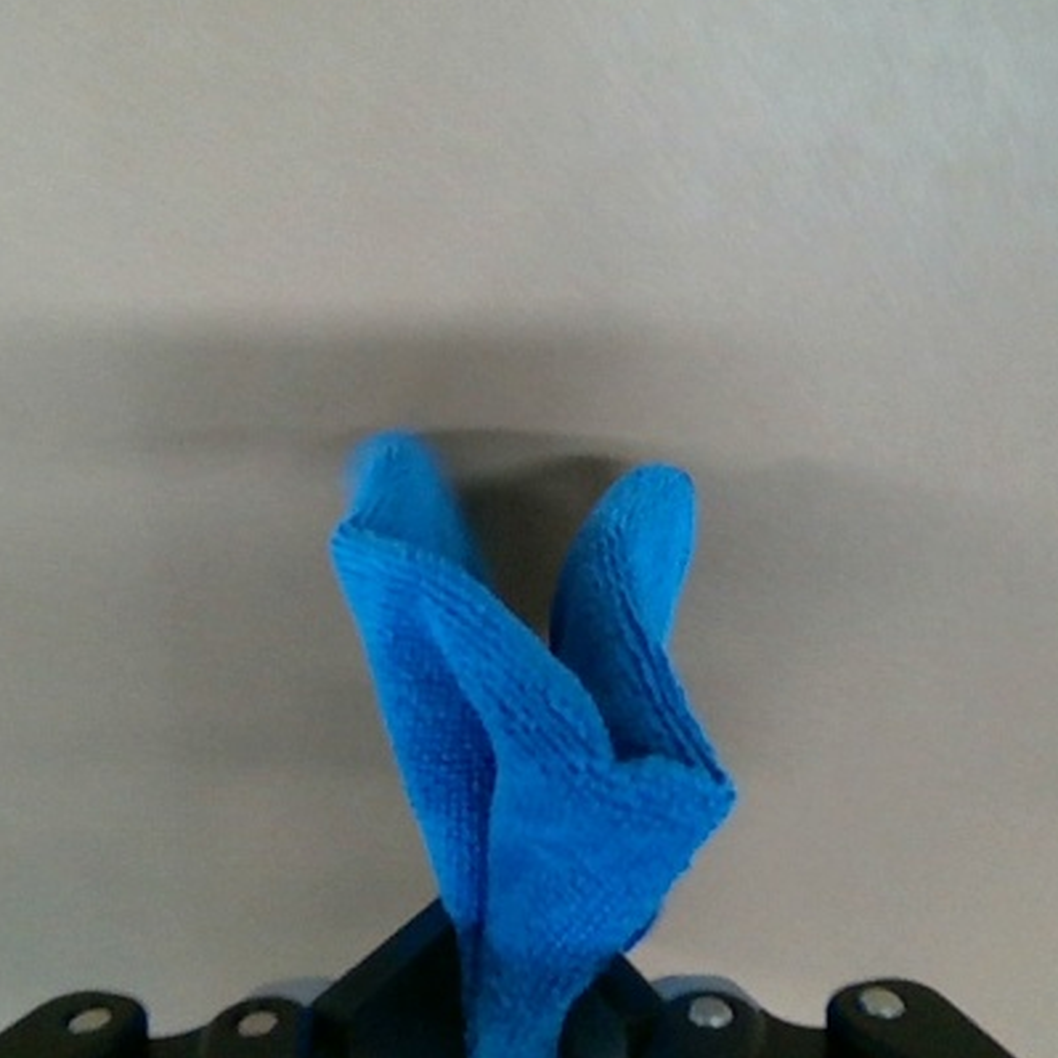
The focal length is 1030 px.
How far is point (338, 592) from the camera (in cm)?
26.9
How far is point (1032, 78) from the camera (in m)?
0.221
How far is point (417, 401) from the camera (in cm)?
25.2
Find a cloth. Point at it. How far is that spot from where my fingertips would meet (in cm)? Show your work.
Where the fingertips would meet: pixel (506, 929), depth ≈ 16.4 cm
Cloth: pixel (563, 783), depth ≈ 13.8 cm
Forward = object depth - fingertip depth = 13.8 - 16.4 = -2.6 cm
Right of the fingertips ≈ 0.9 cm
Down from the fingertips ≈ -2.9 cm
Straight-line distance = √(forward² + right² + down²) = √((-2.6)² + 0.9² + (-2.9)²) = 4.0 cm
